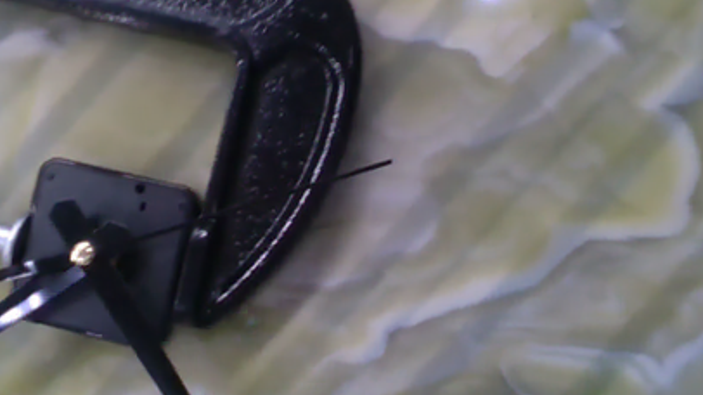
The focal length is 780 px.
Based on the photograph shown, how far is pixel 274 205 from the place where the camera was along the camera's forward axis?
251 millimetres

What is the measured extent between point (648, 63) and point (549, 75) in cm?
3.2

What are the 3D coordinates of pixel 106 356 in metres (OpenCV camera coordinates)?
(-0.085, 0.055, 0.267)

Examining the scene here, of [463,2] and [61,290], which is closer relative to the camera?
[61,290]

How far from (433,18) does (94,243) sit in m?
0.14

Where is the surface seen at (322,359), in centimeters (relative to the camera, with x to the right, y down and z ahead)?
(-1.0, 5.5, 26.7)

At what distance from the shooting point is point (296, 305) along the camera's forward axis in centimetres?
26.7

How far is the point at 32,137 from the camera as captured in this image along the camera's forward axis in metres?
0.27

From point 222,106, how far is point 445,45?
0.260ft

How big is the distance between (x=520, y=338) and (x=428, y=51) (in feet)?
0.33

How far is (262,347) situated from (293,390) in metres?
0.02

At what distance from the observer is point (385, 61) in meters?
0.27

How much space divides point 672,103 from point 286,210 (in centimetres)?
13.3

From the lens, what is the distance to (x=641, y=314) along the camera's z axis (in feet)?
0.88

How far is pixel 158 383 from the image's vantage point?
24.4 cm

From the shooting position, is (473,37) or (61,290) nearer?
(61,290)

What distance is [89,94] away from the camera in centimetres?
27.0

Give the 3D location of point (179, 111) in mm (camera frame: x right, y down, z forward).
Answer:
(-60, -30, 269)

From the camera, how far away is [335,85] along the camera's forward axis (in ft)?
0.83

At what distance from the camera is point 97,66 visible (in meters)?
0.27

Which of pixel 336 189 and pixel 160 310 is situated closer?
pixel 160 310
